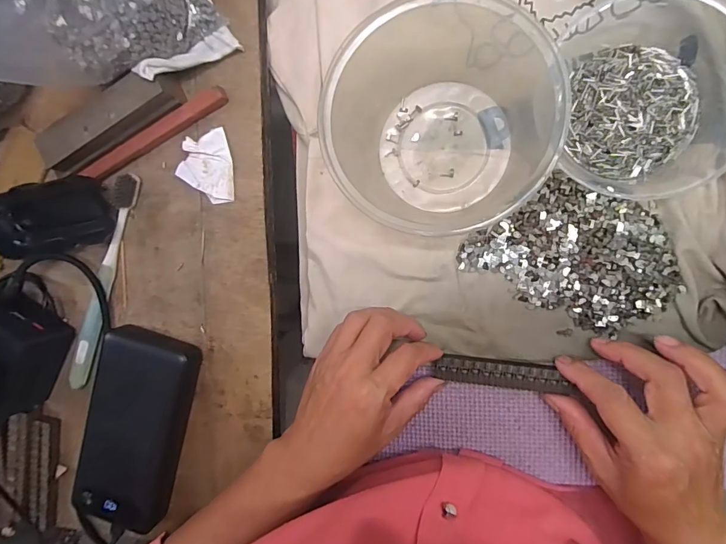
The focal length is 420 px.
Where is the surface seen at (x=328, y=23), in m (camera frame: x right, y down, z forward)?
(-0.026, -0.190, 0.322)

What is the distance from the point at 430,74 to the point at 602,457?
0.297 metres

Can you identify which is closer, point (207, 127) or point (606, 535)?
point (207, 127)

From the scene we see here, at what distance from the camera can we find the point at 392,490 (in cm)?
28.2

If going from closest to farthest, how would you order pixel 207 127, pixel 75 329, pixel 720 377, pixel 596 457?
pixel 720 377 < pixel 596 457 < pixel 207 127 < pixel 75 329

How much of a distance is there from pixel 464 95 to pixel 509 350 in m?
0.196

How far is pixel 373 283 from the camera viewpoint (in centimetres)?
33.2

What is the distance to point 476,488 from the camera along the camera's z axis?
295 millimetres

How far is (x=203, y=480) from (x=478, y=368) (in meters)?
0.245

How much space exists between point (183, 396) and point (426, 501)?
196 millimetres

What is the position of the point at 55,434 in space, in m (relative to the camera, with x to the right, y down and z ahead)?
(-0.263, 0.139, 0.370)

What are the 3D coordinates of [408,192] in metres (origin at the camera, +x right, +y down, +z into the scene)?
(0.035, -0.062, 0.327)

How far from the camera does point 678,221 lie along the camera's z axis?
27.7 centimetres

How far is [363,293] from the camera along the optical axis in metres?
0.333

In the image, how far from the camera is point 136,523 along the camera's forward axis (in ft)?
1.116

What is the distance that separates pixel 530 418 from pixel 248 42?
0.352 m

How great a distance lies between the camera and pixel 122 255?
347mm

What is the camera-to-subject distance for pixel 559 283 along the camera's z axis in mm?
300

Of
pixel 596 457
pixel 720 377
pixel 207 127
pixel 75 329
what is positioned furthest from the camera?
pixel 75 329

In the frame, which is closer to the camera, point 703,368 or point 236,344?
point 703,368

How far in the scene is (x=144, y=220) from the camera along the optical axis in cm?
34.1

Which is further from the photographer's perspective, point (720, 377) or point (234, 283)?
point (234, 283)

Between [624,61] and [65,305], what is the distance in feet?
1.523
